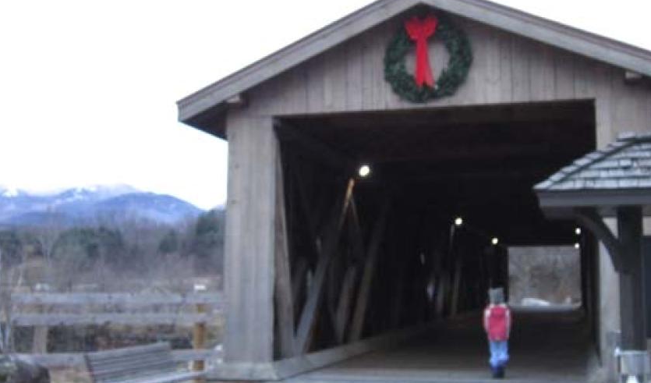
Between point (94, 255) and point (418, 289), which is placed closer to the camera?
point (418, 289)

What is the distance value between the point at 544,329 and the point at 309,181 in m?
12.3

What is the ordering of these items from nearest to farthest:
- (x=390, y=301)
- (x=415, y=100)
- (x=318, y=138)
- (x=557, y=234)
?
1. (x=415, y=100)
2. (x=318, y=138)
3. (x=390, y=301)
4. (x=557, y=234)

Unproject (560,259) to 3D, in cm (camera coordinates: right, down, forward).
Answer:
(1699, 489, 7244)

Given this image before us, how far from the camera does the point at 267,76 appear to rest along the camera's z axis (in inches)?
524

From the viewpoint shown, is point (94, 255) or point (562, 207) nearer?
point (562, 207)

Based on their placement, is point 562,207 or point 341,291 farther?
point 341,291

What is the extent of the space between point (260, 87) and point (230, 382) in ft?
13.0

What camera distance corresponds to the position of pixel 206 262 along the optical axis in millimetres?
48228

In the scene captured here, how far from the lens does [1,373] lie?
11.0 meters

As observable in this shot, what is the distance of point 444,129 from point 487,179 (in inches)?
197

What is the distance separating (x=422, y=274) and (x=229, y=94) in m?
11.7

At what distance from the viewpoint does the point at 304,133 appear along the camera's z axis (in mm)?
14828

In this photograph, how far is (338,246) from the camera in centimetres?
1769

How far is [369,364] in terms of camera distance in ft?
51.2

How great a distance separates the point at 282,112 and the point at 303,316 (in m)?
3.15

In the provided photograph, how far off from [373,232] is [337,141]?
304 cm

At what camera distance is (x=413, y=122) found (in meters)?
14.1

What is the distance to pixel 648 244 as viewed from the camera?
29.7ft

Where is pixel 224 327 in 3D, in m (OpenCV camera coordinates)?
(-1.36, 1.83, 13.63)

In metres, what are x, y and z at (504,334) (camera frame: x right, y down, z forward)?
(2.45, 1.96, 13.79)

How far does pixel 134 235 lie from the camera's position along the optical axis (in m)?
49.3

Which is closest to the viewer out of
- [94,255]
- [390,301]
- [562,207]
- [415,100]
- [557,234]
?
[562,207]
